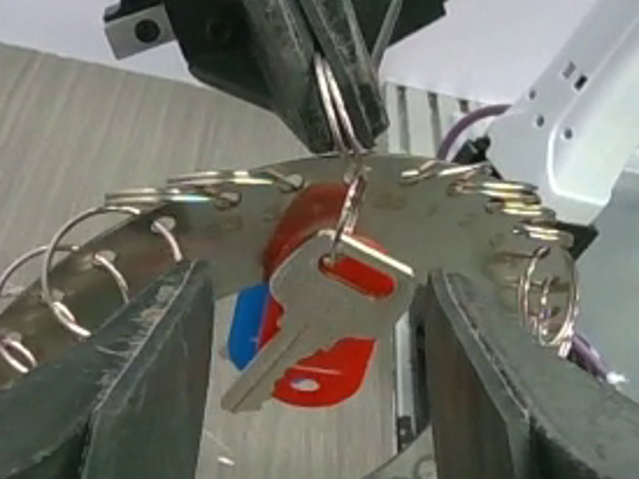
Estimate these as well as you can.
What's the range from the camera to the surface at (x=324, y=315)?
16.4 centimetres
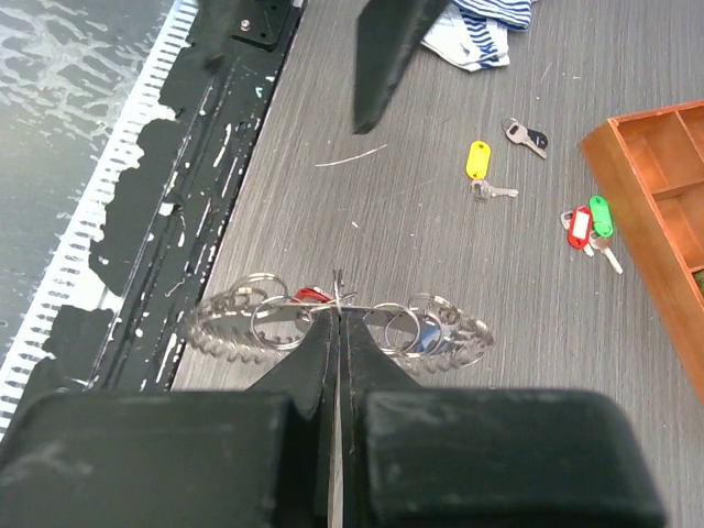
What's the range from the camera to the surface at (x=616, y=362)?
42.3 centimetres
